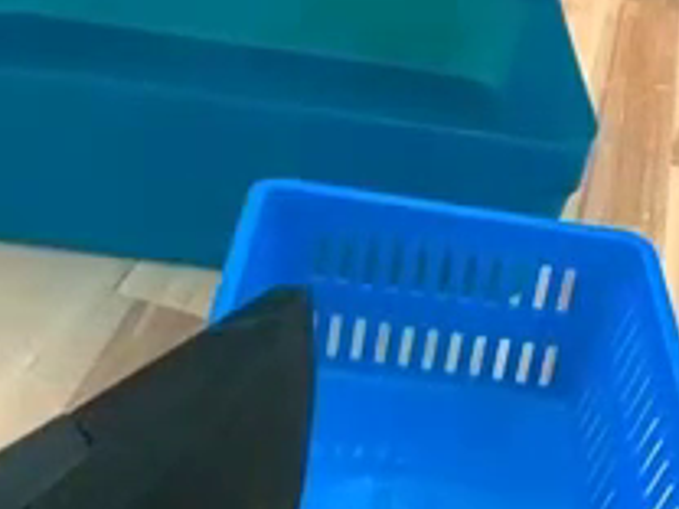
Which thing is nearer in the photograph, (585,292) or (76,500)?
(76,500)

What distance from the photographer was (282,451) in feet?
0.311

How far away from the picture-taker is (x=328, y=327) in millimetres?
311

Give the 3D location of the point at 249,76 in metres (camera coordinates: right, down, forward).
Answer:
(-0.038, -0.079, 0.469)

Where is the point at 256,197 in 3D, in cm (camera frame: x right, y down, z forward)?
(-2.1, -1.6, 28.6)

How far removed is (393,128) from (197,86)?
0.163 metres

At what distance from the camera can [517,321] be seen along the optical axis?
303mm

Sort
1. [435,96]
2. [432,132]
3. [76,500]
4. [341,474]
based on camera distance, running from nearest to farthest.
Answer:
[76,500], [341,474], [432,132], [435,96]

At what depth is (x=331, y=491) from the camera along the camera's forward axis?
11.18 inches

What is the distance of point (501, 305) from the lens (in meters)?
0.302

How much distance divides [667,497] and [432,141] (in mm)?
130

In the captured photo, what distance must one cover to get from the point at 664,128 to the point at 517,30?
8.4 cm

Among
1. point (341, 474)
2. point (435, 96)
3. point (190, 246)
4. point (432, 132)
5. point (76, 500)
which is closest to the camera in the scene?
point (76, 500)

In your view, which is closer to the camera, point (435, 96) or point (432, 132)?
point (432, 132)

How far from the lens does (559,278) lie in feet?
0.969

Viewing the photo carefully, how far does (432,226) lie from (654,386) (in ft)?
0.242

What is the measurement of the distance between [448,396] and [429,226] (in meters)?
0.054

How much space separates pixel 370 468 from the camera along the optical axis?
0.952ft

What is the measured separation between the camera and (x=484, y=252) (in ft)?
0.965

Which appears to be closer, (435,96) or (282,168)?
(282,168)

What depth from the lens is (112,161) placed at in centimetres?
33.3

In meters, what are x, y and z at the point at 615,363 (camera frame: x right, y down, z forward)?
(0.077, 0.030, 0.289)

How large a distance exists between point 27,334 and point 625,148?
0.870 ft
